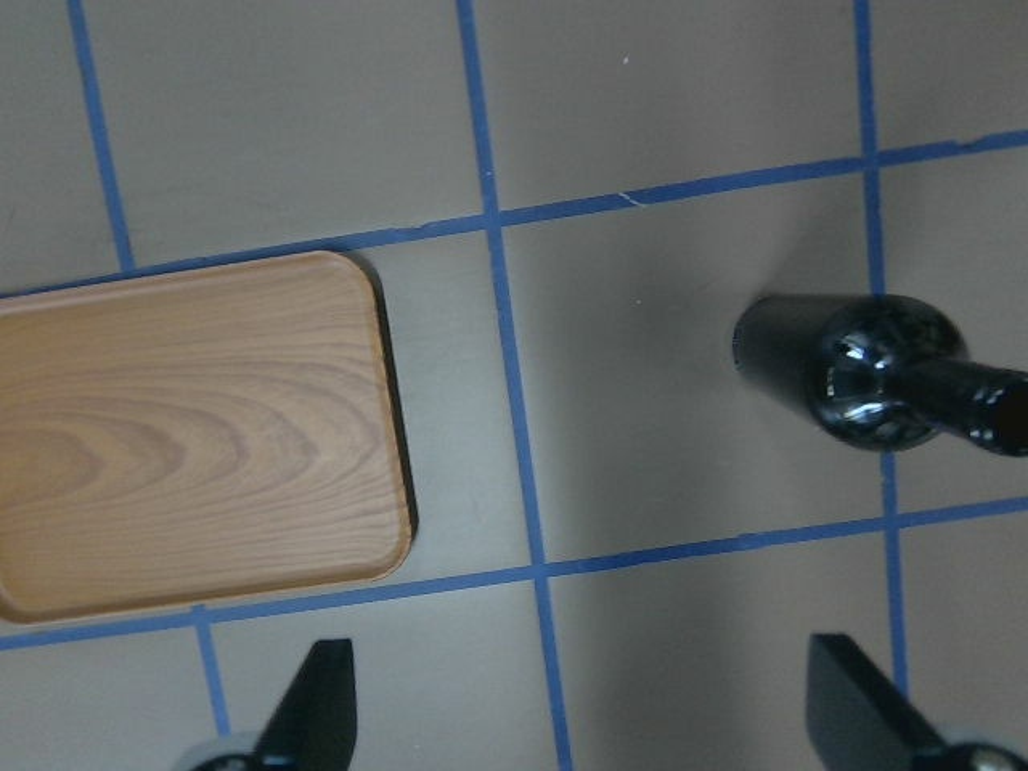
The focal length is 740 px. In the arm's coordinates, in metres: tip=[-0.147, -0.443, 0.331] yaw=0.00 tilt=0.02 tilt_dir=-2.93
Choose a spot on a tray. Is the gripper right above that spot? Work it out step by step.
Tray: at (201, 448)
Going straight down, the gripper lands at: (549, 413)
Offset right in the picture ≈ -0.239 m
Offset up in the picture ≈ -0.019 m
Picture right, in the arm's axes = (cos(yaw), sin(yaw)) = (cos(0.00), sin(0.00)) = (1.000, 0.000)
Picture up, in the arm's axes = (-sin(yaw), cos(yaw)) = (0.000, 1.000)
Move = offset right × picture right + offset up × picture up = -0.239 × (1.000, 0.000) + (-0.019) × (0.000, 1.000) = (-0.239, -0.019) m
Target = tip + move = (-0.147, -0.443) + (-0.239, -0.019) = (-0.386, -0.462) m
Length of the move = √((-0.239)² + (-0.019)²) = 0.240 m
Lined up (within 0.02 m)? 0.240 ≥ 0.02, so no
